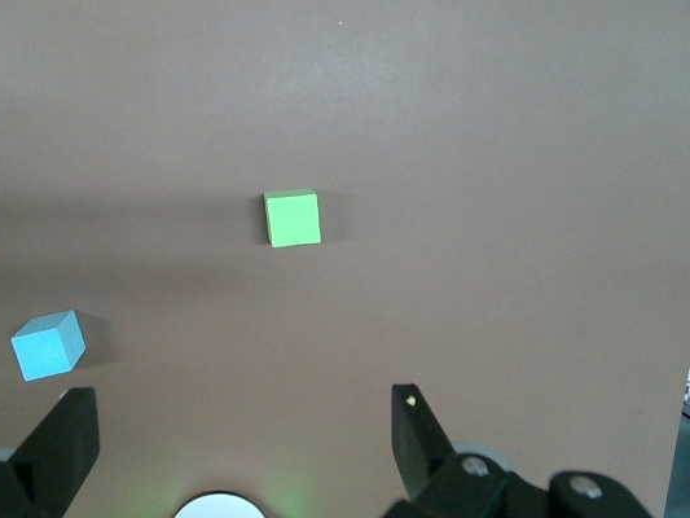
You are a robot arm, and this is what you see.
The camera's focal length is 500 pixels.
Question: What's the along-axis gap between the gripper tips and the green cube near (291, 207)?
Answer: 43.1 centimetres

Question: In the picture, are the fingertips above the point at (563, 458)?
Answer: yes

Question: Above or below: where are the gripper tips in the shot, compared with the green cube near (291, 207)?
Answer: below

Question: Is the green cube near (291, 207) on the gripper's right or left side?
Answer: right

